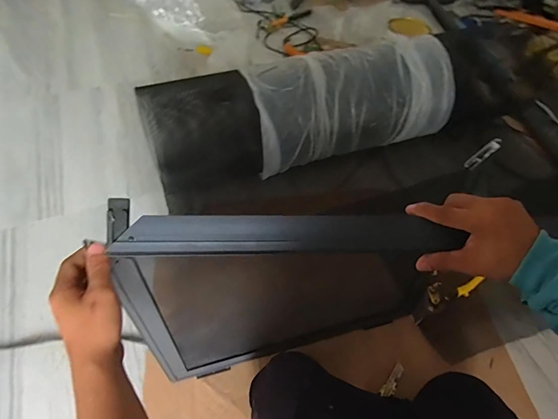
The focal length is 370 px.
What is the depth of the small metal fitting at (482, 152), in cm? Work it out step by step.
Opposite edges: (464, 168), (501, 139)
Physical span ≈ 7.2 cm
Apparent span = √((501 − 464)² + (168 − 139)²) = 47 px
Depth = focal length × physical span ÷ apparent span = 370 × 7.2 ÷ 47 = 56.7 cm
